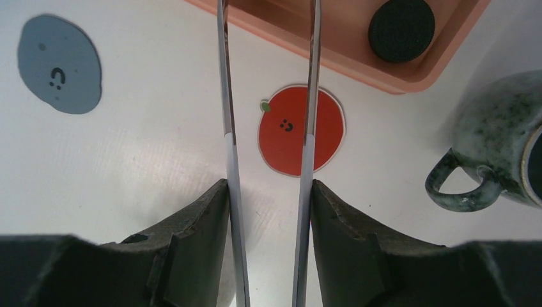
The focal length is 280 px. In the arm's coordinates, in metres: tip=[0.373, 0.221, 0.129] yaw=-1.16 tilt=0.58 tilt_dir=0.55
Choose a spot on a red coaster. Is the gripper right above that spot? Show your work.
Red coaster: at (281, 133)
Spot straight below the gripper: (282, 131)
Gap right in the picture ≈ -0.001 m
Gap up in the picture ≈ -0.003 m
Picture right, in the arm's axes = (cos(yaw), sin(yaw)) = (cos(-1.16), sin(-1.16)) = (0.399, -0.917)
Picture up, in the arm's axes = (-sin(yaw), cos(yaw)) = (0.917, 0.399)
Move = gap right × picture right + gap up × picture up = -0.001 × (0.399, -0.917) + (-0.003) × (0.917, 0.399) = (-0.003, 0.000) m
Target = tip + move = (0.373, 0.221) + (-0.003, 0.000) = (0.370, 0.221) m
Length of the move = √((-0.003)² + 0.000²) = 0.003 m
Lined up (within 0.02 m)? 0.003 < 0.02, so yes
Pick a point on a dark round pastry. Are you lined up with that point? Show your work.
Dark round pastry: at (401, 28)
Spot straight below the gripper: (282, 131)
Gap right in the picture ≈ 0.089 m
Gap up in the picture ≈ 0.087 m
Picture right, in the arm's axes = (cos(yaw), sin(yaw)) = (cos(-1.16), sin(-1.16)) = (0.399, -0.917)
Picture up, in the arm's axes = (-sin(yaw), cos(yaw)) = (0.917, 0.399)
Move = gap right × picture right + gap up × picture up = 0.089 × (0.399, -0.917) + 0.087 × (0.917, 0.399) = (0.115, -0.047) m
Target = tip + move = (0.373, 0.221) + (0.115, -0.047) = (0.488, 0.174) m
Length of the move = √(0.115² + (-0.047)²) = 0.124 m
Lined up (within 0.02 m)? 0.124 ≥ 0.02, so no
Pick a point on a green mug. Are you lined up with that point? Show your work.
Green mug: at (495, 150)
Spot straight below the gripper: (282, 131)
Gap right in the picture ≈ 0.146 m
Gap up in the picture ≈ 0.007 m, after correcting for the viewing angle (in raw pixels, the point is below the landing spot)
Picture right, in the arm's axes = (cos(yaw), sin(yaw)) = (cos(-1.16), sin(-1.16)) = (0.399, -0.917)
Picture up, in the arm's axes = (-sin(yaw), cos(yaw)) = (0.917, 0.399)
Move = gap right × picture right + gap up × picture up = 0.146 × (0.399, -0.917) + 0.007 × (0.917, 0.399) = (0.065, -0.131) m
Target = tip + move = (0.373, 0.221) + (0.065, -0.131) = (0.438, 0.090) m
Length of the move = √(0.065² + (-0.131)²) = 0.146 m
Lined up (within 0.02 m)? 0.146 ≥ 0.02, so no
